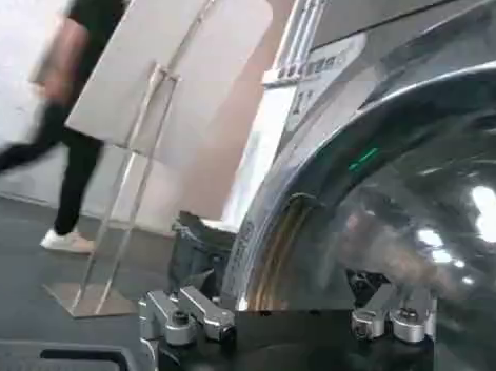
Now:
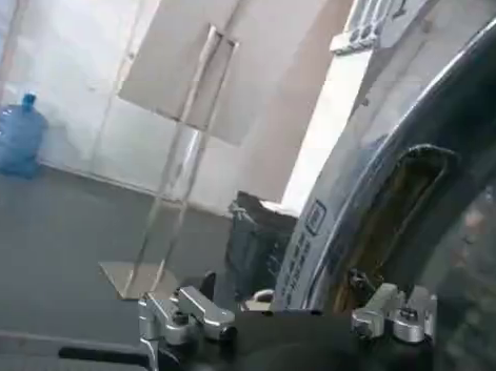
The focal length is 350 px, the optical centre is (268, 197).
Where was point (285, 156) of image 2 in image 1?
[223, 175]
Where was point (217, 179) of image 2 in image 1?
[156, 198]
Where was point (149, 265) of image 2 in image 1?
[96, 284]
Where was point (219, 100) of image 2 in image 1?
[163, 129]
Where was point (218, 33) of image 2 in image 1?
[162, 71]
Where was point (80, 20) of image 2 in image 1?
[9, 39]
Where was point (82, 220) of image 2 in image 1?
[18, 244]
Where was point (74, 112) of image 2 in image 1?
[1, 133]
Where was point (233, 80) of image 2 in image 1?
[176, 111]
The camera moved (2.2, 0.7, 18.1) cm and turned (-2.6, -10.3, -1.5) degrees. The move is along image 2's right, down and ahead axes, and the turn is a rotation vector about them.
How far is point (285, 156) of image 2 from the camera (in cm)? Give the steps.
Match in image 1: (223, 175)
Lens distortion: small
Without the rotation = (223, 175) rotated by (2.6, 10.3, 1.5) degrees = (287, 159)
Parallax in y = 159 - 156 = 3 px, too small to triangulate
Depth: about 305.6 cm
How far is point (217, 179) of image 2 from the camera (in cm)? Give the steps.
Match in image 1: (156, 198)
Lens distortion: small
Without the rotation = (156, 198) rotated by (2.6, 10.3, 1.5) degrees = (222, 180)
Parallax in x = 222 - 217 = 5 px, too small to triangulate
Depth: about 297.2 cm
